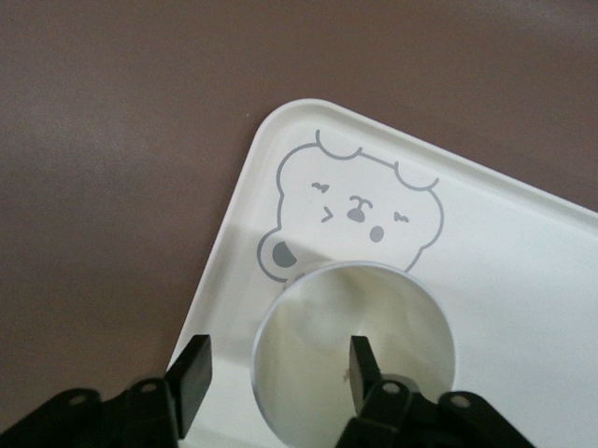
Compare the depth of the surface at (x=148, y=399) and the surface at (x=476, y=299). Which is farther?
the surface at (x=476, y=299)
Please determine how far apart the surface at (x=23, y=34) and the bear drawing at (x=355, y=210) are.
8.3in
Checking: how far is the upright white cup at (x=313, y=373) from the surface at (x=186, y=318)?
3.0in
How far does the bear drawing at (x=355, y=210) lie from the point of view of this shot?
8.4in
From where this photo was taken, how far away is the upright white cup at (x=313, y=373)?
7.4in
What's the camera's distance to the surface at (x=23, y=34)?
7.9in
